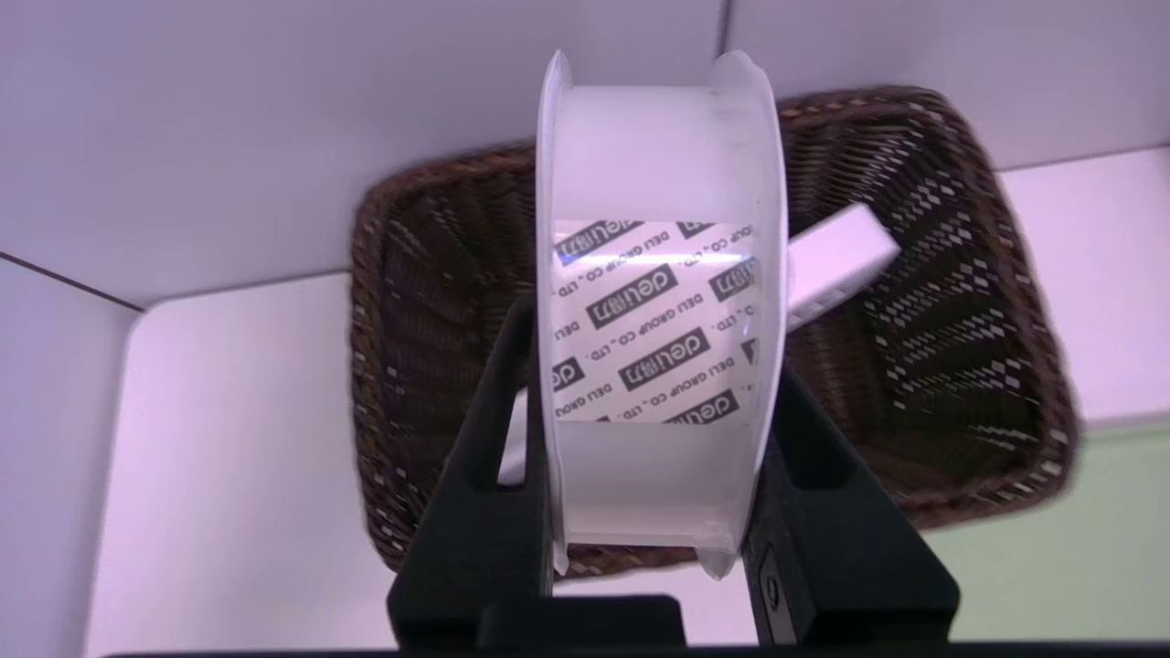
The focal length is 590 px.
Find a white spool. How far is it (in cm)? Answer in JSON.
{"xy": [655, 153], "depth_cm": 9.0}
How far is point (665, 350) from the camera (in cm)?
8.1
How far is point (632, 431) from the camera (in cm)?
8.4
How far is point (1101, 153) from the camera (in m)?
0.37
